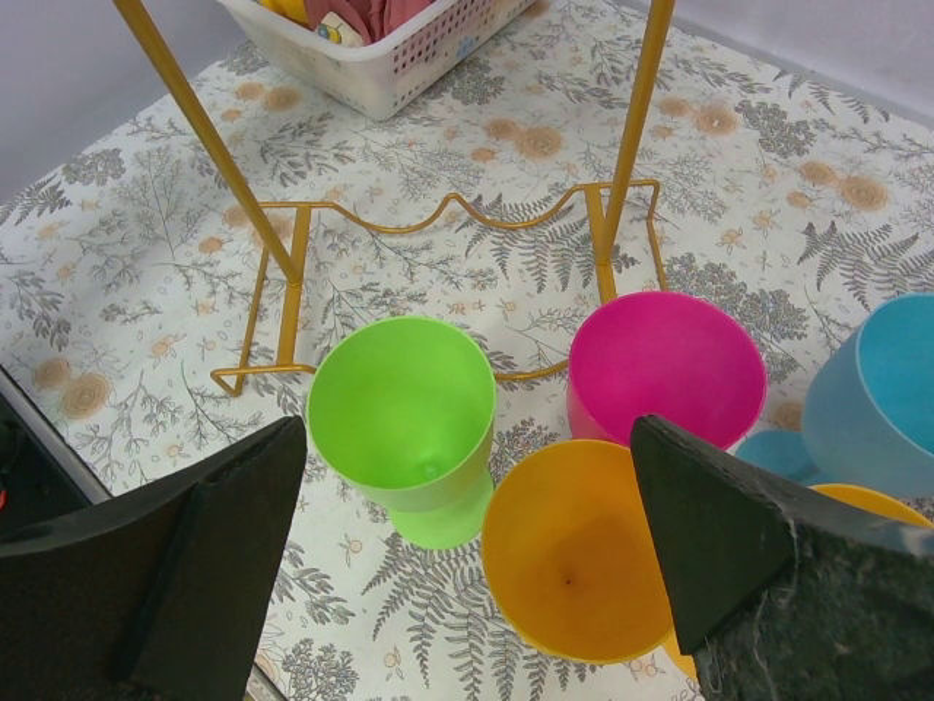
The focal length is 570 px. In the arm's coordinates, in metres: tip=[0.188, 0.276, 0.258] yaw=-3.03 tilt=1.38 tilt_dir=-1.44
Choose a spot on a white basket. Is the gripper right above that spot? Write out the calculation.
White basket: at (381, 76)
Where the gripper would land: (489, 514)
Offset right in the image ~ -0.096 m
Offset up in the image ~ 0.402 m
Image right, in the arm's axes = (cos(yaw), sin(yaw)) = (cos(-3.03), sin(-3.03)) = (-0.994, -0.111)
Image up, in the arm's axes = (-sin(yaw), cos(yaw)) = (0.111, -0.994)
Move = offset right * image right + offset up * image up = -0.096 * (-0.994, -0.111) + 0.402 * (0.111, -0.994) = (0.140, -0.389) m
New position = tip + move = (0.188, 0.276) + (0.140, -0.389) = (0.328, -0.113) m
Length of the move = sqrt(0.140**2 + (-0.389)**2) = 0.413 m
Lined up (within 0.02 m)? 0.413 >= 0.02, so no
